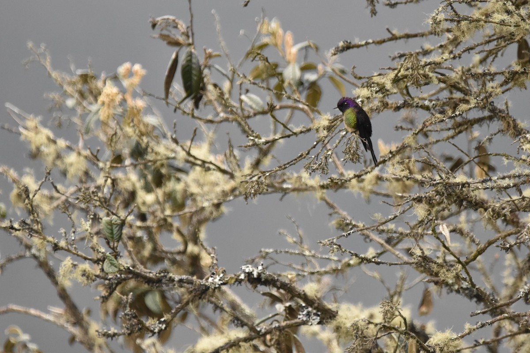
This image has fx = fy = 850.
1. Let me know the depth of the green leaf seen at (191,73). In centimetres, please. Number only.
119.3
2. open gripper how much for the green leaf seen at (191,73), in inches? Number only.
1.2
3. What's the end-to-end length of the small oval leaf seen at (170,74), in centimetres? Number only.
8.0
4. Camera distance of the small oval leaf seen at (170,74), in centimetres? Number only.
119.8
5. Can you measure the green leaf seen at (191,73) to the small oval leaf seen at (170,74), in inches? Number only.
1.2
